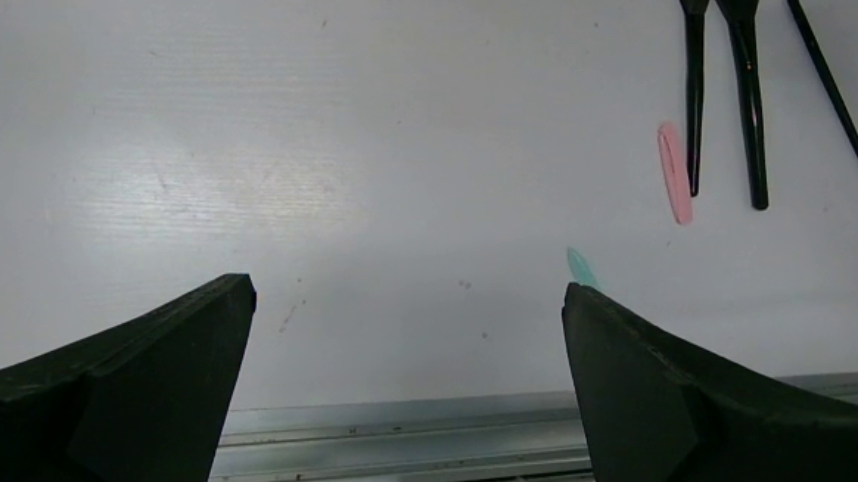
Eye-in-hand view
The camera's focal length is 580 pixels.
Tell me if the teal stick at <583, 267> is further right than the fingers.

yes

Where in the image do you see any brushes, and how far from the camera (in meters)?

<693, 74>, 0.450 m

